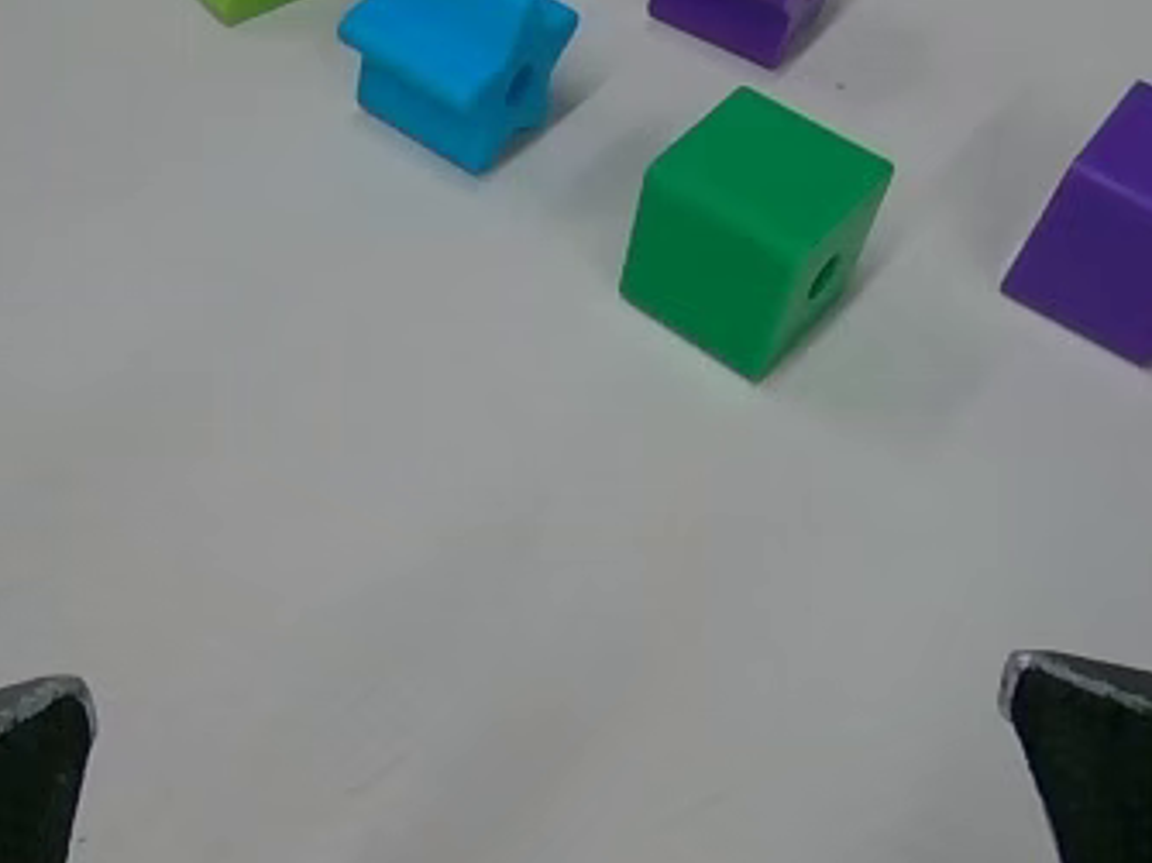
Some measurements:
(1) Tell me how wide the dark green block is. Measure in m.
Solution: About 0.037 m.
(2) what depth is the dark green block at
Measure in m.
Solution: About 0.203 m.
